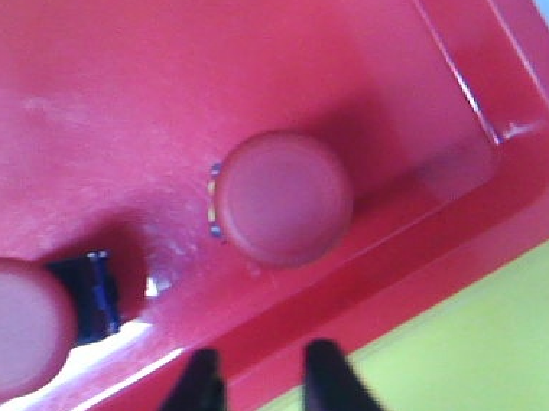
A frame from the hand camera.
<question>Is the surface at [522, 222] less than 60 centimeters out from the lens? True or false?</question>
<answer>true</answer>
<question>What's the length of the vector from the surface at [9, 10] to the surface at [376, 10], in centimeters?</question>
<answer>13.4 centimeters</answer>
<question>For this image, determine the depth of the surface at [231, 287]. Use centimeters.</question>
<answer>26.0 centimeters</answer>
